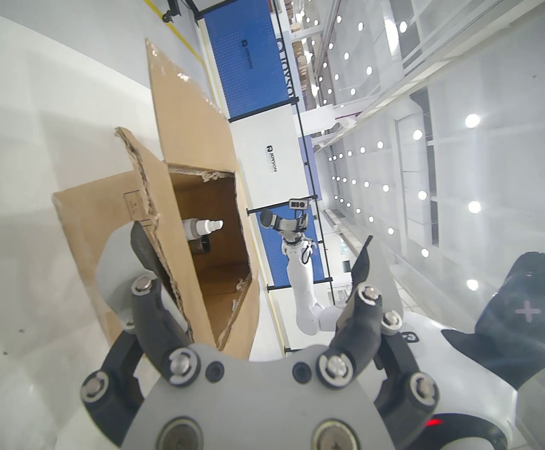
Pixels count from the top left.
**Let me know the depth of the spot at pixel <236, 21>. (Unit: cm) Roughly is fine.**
Close to 257 centimetres.

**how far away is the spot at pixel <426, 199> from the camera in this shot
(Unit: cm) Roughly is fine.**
Somewhere near 454 centimetres.

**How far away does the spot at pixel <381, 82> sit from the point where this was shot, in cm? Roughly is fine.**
Somewhere near 451 centimetres.

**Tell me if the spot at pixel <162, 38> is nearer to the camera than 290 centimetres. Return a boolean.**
true

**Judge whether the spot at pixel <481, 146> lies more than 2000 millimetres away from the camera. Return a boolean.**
true

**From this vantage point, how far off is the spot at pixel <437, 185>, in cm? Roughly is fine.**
About 419 centimetres.

